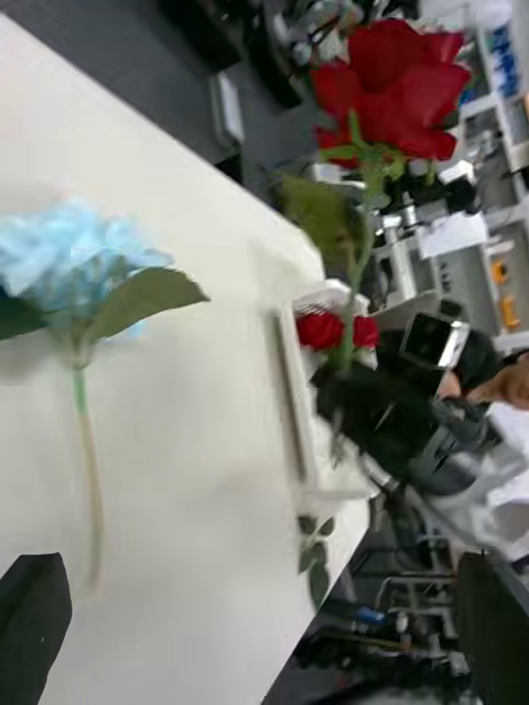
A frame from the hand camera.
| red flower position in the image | (x=328, y=328) |
